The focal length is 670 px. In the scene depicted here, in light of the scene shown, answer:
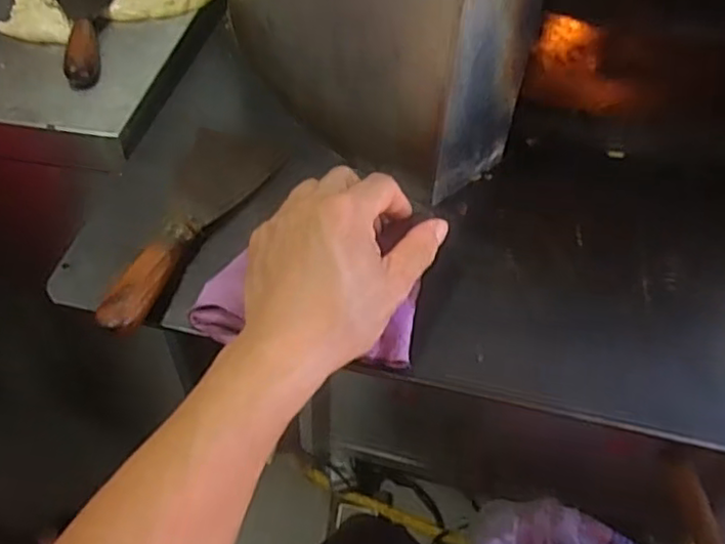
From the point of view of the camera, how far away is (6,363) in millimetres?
1098

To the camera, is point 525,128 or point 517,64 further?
point 525,128

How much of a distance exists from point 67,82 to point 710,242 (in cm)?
48.5

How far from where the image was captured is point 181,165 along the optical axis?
0.500 metres

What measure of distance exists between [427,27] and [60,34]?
348mm

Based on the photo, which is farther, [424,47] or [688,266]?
[688,266]

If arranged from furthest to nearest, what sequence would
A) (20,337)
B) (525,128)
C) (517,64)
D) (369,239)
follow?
1. (20,337)
2. (525,128)
3. (517,64)
4. (369,239)

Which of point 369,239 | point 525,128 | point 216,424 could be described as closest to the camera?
point 216,424

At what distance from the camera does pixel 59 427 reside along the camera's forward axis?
3.999 ft

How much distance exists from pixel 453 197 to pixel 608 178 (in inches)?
4.37

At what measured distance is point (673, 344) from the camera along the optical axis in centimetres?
41.3

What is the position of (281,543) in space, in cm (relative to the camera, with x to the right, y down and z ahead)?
(-12.5, 40.2, 102.8)

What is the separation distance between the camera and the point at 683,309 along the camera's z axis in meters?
0.425

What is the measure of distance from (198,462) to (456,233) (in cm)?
22.7

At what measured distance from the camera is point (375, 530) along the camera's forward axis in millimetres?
1027

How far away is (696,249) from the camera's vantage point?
0.448 meters

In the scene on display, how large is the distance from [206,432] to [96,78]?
0.339 metres

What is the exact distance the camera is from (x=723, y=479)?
0.835 m

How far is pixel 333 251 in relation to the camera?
0.359 m

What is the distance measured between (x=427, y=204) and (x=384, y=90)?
0.094m

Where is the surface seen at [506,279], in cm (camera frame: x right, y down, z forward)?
(8.9, 0.3, 43.6)

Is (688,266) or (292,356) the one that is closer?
(292,356)

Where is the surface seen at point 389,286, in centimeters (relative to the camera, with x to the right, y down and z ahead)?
(1.4, 0.7, 38.3)
